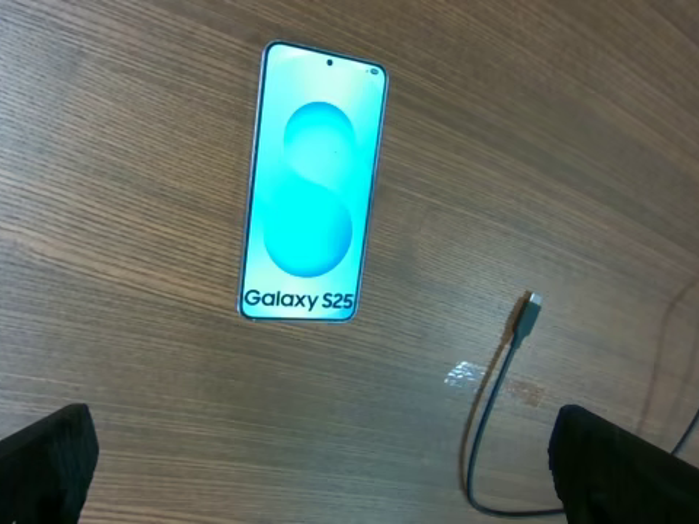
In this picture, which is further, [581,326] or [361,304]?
[581,326]

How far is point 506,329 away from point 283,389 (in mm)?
162

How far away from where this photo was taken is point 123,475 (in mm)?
252

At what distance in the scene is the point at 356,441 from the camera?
30.5 centimetres

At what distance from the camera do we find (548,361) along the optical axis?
357 millimetres

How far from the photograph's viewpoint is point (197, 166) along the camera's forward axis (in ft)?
0.790

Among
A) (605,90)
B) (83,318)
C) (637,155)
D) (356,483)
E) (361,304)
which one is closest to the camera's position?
(83,318)

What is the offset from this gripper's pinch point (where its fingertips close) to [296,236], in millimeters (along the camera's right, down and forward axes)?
(-24, -48, 165)

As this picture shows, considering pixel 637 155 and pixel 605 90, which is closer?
pixel 605 90

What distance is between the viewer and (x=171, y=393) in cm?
25.5

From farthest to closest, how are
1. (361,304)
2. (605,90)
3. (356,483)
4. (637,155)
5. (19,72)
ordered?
(637,155), (605,90), (356,483), (361,304), (19,72)

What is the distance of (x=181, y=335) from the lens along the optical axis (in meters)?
0.251

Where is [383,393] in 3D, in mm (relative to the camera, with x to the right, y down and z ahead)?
(22, 85, 307)

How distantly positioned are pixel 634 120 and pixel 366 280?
23.5 cm

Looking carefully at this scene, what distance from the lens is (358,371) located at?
0.976 feet

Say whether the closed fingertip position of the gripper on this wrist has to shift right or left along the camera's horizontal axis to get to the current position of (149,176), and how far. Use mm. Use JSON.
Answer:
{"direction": "left", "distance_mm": 96}

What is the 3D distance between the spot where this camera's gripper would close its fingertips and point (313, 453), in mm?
218

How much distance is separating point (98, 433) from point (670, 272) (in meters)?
0.429

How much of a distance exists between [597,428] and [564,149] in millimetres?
287

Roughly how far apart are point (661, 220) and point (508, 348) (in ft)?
0.543

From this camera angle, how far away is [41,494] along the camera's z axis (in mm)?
75

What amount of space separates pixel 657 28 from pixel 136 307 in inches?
15.49

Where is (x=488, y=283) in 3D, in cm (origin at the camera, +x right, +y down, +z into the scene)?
(9.4, 1.4, 32.4)

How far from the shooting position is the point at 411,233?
29.5 cm

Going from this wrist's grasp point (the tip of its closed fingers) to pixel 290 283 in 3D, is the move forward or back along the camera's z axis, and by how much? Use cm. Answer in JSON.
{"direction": "forward", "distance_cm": 16.8}

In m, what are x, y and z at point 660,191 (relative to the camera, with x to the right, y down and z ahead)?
(0.239, -0.054, 0.372)

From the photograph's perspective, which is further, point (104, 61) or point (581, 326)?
point (581, 326)
